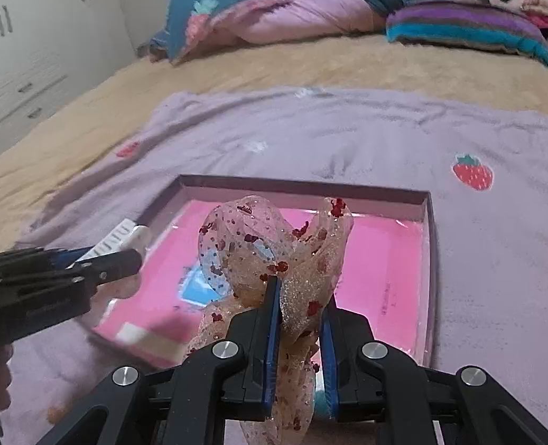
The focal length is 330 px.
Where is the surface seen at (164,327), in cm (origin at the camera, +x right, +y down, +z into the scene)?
(-10.1, 9.6, 27.7)

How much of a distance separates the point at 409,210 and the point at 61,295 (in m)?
0.311

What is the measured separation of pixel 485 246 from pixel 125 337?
1.184 ft

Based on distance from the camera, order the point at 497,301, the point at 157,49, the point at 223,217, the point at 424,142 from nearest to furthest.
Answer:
the point at 223,217 → the point at 497,301 → the point at 424,142 → the point at 157,49

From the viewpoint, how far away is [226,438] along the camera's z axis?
0.194m

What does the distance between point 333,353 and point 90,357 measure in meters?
0.284

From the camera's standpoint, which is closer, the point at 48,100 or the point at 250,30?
the point at 250,30

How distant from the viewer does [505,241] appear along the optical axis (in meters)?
0.268

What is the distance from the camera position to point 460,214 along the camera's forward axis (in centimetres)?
31.2

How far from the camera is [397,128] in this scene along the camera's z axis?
46.6 cm

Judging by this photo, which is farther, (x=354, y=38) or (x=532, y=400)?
(x=354, y=38)

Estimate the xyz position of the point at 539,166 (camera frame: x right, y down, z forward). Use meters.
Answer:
(0.370, -0.075, 0.338)

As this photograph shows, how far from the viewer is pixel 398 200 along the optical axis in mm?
316

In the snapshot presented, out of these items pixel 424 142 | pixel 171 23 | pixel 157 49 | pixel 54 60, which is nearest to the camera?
pixel 424 142

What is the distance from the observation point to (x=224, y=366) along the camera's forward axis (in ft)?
0.235

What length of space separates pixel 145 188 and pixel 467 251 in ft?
1.390

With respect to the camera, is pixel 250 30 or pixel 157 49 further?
pixel 157 49

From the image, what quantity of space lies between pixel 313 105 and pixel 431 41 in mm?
665

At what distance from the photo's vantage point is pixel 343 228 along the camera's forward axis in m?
0.120

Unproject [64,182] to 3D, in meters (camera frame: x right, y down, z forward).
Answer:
(-0.444, -0.078, 0.577)

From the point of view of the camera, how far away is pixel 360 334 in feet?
0.278

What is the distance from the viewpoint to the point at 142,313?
0.292 m

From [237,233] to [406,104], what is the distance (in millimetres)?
508
